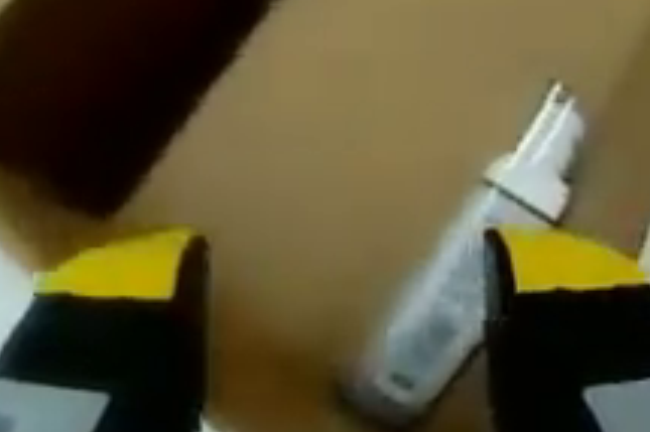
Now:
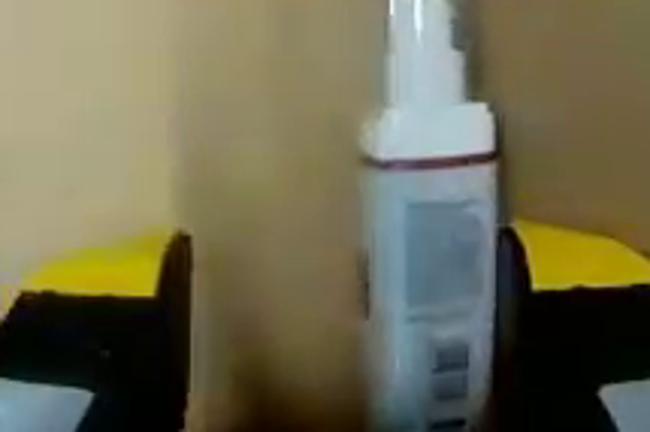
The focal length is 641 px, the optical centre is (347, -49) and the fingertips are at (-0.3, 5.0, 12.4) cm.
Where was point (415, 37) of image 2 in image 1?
[553, 128]
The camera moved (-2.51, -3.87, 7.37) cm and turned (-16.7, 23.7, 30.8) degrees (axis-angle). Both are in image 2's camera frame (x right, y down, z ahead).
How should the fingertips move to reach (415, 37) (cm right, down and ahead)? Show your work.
Same point in image 1: (553, 128)
Lens distortion: noticeable, but triangulation still works here
Without the rotation = (553, 128) rotated by (16.7, -23.7, -30.8) degrees = (298, -114)
Parallax in y = -114 - 37 = -151 px
Pixels from centre = -114 - (-49) = -65 px
Depth = (focal length · move down - pixels from centre · move ahead) / parallax = (641 · (-3.87) - (-65) · 7.37) / (-151) = (-2480.67 - (-479.05)) / (-151) = -2001.62 / (-151) = 13.3 cm
Right of the camera = (x - centre x) · depth / focal length = (415 - 347) · 13.3 / 641 = 1.4 cm
Down from the camera = (y - centre y) · depth / focal length = (37 - (-49)) · 13.3 / 641 = 1.8 cm
From the fingertips = (right, down, depth) - fingertips = (1.4, 1.8, 13.3) - (-0.3, 5.0, 12.4) = (1.7, -3.2, 0.9) cm
Is that point where the fingertips would close? no
